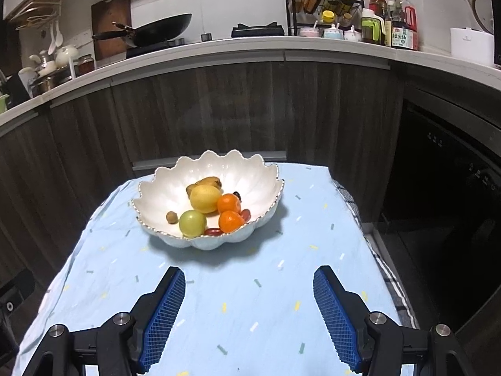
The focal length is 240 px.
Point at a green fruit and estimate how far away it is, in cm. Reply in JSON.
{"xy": [191, 221], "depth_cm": 38.8}
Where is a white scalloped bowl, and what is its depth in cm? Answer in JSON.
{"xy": [259, 186], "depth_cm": 49.2}
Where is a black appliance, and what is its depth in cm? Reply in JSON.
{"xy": [449, 223], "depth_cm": 47.6}
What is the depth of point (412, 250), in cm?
66.6
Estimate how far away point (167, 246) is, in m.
0.404
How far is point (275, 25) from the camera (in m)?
0.731
